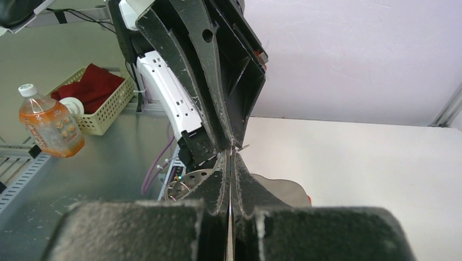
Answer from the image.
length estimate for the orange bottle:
19.7 cm
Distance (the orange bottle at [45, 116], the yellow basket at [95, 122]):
12.7 cm
